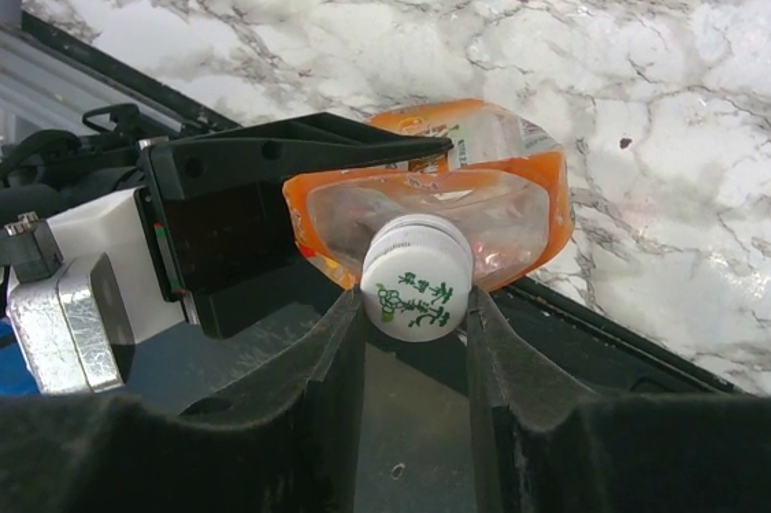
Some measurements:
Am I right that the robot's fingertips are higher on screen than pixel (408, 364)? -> Yes.
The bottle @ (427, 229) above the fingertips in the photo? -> Yes.
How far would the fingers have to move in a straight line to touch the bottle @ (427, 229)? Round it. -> That's about 0.02 meters.
